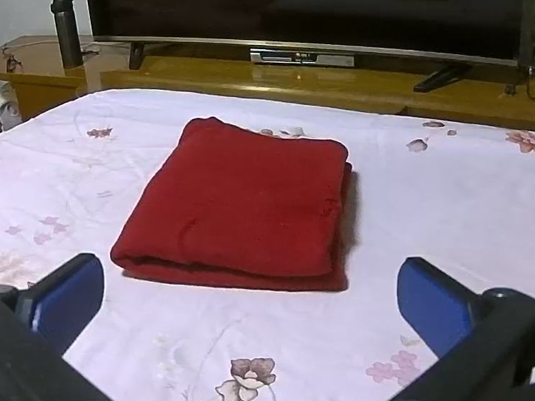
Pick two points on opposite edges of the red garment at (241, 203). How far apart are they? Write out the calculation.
Physical size ≈ 21.0 cm
Opposite edges: (141, 197), (341, 210)
Size in pixels = √((341 - 141)² + (210 - 197)²) = 200 px
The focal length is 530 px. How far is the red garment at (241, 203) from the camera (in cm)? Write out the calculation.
Distance = focal length · physical size / size in pixels = 530 · 21.0 / 200 = 55.6 cm
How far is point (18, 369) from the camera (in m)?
0.065
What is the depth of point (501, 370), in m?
0.070
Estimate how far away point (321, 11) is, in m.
1.240
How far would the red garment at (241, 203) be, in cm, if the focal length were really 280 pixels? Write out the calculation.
Distance = focal length · physical size / size in pixels = 280 · 21.0 / 200 = 29.4 cm
